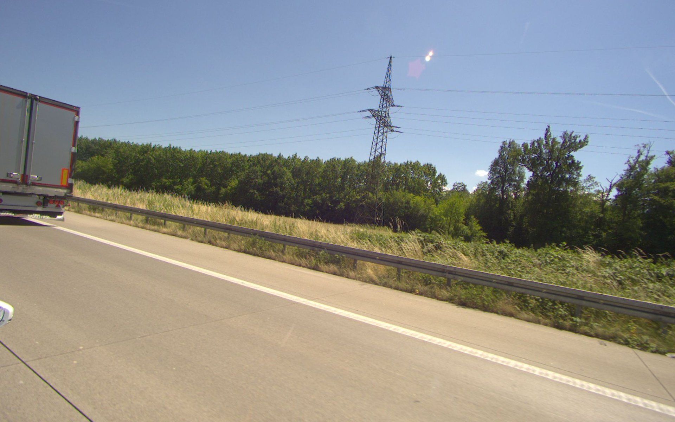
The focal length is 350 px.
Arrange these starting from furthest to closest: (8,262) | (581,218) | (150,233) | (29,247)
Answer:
(581,218) > (150,233) > (29,247) > (8,262)

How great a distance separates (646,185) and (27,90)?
87790 mm

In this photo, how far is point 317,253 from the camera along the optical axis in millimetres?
10752

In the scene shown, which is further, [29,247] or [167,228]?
[167,228]

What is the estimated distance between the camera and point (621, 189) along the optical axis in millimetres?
67992

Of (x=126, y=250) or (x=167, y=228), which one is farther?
(x=167, y=228)

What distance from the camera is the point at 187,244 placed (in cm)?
1129

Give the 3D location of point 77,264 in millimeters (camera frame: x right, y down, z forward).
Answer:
(-4879, 788, 6471)

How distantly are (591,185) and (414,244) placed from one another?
78733mm

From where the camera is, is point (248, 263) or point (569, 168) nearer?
point (248, 263)

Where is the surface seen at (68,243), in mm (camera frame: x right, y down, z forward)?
(-6655, 557, 8528)

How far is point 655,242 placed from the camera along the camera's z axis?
61891 mm

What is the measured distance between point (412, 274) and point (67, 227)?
35.7ft

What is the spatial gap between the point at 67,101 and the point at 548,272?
14777 mm

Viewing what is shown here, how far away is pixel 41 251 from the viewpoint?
720 cm

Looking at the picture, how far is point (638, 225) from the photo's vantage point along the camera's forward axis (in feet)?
197

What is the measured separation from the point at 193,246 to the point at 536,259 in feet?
34.6

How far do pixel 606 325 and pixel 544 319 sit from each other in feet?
3.66

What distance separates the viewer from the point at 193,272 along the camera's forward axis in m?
7.29

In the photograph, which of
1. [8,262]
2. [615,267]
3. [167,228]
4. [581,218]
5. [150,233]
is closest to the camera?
[8,262]

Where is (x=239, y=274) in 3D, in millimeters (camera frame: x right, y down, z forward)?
(-2198, 1144, 7651)

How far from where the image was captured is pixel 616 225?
2737 inches

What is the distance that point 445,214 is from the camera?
3109 inches
